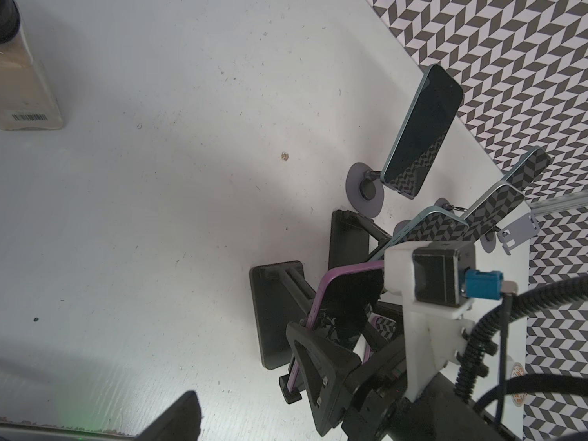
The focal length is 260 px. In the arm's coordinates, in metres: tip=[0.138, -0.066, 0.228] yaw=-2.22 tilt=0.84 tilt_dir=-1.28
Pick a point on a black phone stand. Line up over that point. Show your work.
Black phone stand: pixel (274, 315)
Where the gripper would land: (193, 339)
Gap right in the image ~ 0.088 m
Gap up in the image ~ 0.022 m
Image right, in the arm's axes = (cos(yaw), sin(yaw)) = (cos(-2.22), sin(-2.22)) = (-0.605, -0.797)
Image up, in the arm's axes = (-sin(yaw), cos(yaw)) = (0.797, -0.605)
Move = gap right * image right + gap up * image up = 0.088 * (-0.605, -0.797) + 0.022 * (0.797, -0.605) = (-0.036, -0.083) m
New position = tip + move = (0.138, -0.066) + (-0.036, -0.083) = (0.102, -0.149) m
Distance to move = sqrt((-0.036)**2 + (-0.083)**2) = 0.090 m
Lined up before moving (within 0.02 m)? 0.090 >= 0.02, so no
